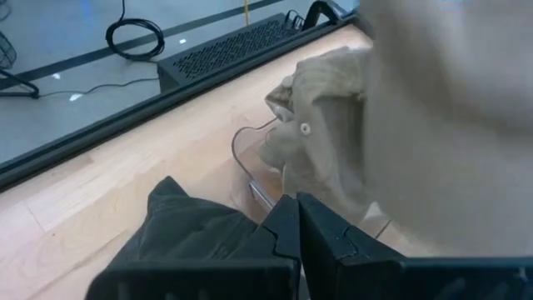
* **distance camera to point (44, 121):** 125.2 cm
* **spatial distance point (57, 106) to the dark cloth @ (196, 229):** 144.1 cm
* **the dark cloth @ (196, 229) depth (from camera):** 27.5 cm
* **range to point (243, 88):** 45.4 cm
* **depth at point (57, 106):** 130.4 cm
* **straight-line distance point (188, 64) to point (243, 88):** 48.6 cm
